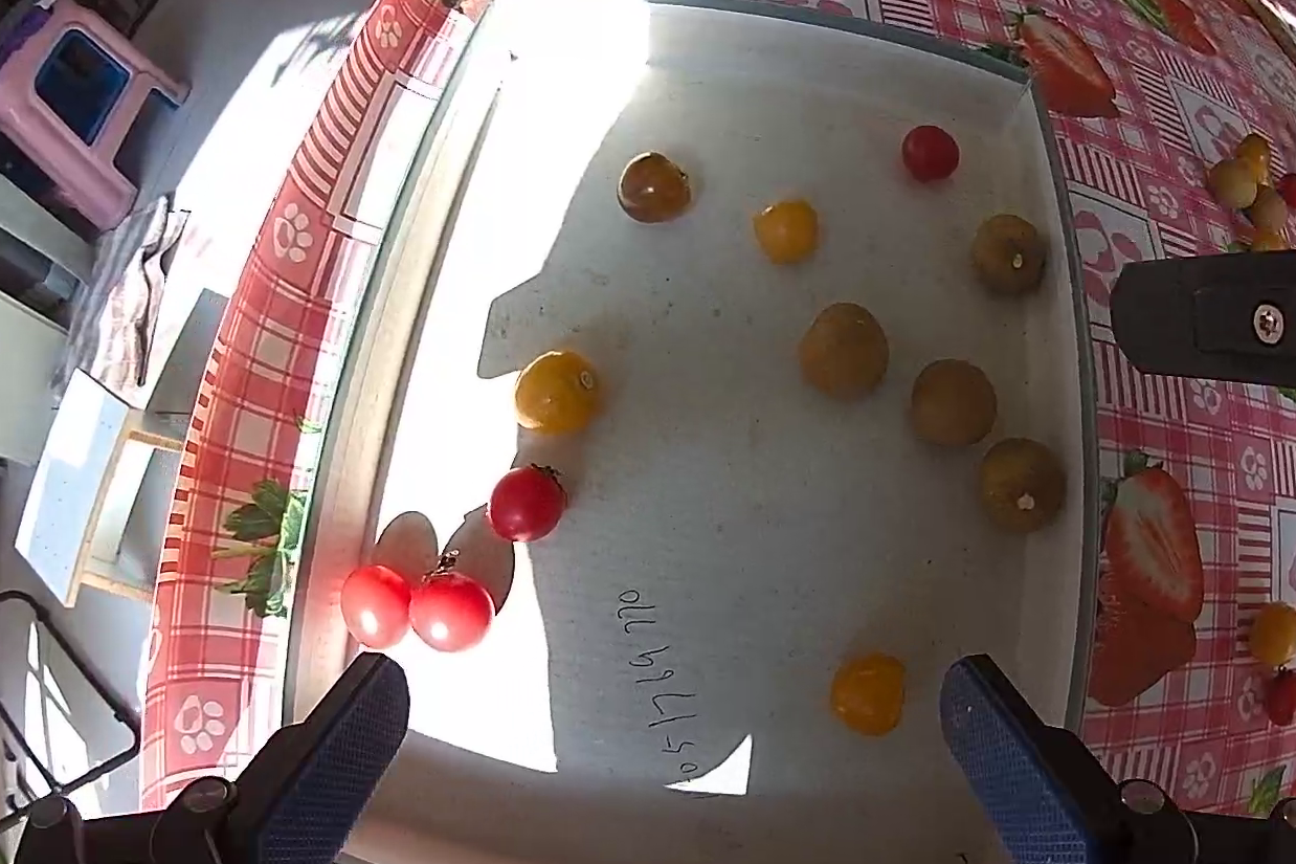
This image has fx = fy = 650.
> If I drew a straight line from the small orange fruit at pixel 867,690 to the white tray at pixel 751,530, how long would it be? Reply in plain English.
Around 5.5 cm.
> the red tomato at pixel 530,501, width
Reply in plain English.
About 2.1 cm across.
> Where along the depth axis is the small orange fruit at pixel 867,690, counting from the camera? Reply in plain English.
Somewhere near 16.0 cm.
